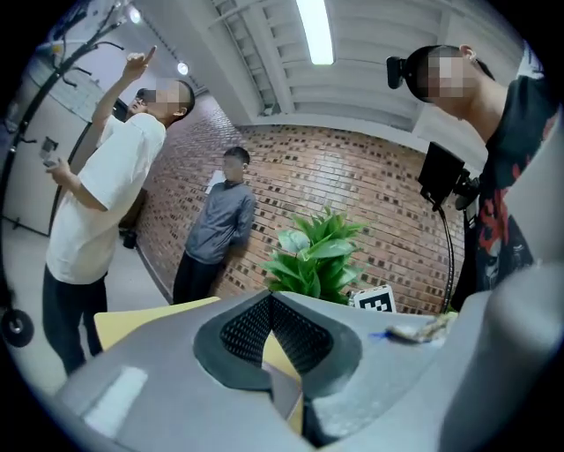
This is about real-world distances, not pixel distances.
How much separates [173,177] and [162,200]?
1.420 ft

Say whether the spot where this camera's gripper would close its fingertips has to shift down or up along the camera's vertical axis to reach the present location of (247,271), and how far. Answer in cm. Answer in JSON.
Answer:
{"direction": "down", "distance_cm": 34.1}

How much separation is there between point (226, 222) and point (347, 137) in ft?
4.626

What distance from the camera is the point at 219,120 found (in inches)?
77.48

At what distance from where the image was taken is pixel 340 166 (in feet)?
3.526

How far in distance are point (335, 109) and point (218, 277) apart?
237.1cm

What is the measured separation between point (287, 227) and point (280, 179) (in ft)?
1.540

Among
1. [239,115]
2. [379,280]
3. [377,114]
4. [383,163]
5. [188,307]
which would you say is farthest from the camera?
[239,115]

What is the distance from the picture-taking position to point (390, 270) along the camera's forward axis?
756 millimetres

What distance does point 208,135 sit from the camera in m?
1.892

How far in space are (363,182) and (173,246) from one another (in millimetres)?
2152

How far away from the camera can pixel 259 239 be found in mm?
1095

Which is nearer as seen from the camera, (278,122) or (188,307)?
(188,307)

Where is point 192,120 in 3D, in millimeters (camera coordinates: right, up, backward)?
(-2389, 2715, -2547)

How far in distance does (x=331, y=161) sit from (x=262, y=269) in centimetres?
111.7

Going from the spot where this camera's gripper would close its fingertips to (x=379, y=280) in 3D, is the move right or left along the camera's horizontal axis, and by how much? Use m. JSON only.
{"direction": "right", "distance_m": 0.655}

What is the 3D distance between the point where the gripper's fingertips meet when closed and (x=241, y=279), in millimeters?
1074

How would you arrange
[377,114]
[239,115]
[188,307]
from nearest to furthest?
[188,307]
[377,114]
[239,115]

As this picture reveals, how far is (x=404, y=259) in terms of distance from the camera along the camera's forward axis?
0.740 meters

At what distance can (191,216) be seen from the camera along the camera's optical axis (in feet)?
4.584

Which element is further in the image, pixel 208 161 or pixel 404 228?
pixel 208 161

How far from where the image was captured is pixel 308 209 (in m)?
1.049

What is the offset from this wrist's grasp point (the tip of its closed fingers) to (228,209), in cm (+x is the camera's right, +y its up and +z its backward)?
(-41.5, 15.9, -82.9)

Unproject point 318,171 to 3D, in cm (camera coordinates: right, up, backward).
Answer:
(31.1, 46.6, -111.9)

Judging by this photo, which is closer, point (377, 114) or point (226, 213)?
point (226, 213)

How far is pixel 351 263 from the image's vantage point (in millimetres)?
852

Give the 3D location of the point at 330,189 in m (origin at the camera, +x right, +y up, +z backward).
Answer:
(0.383, 0.286, -1.046)
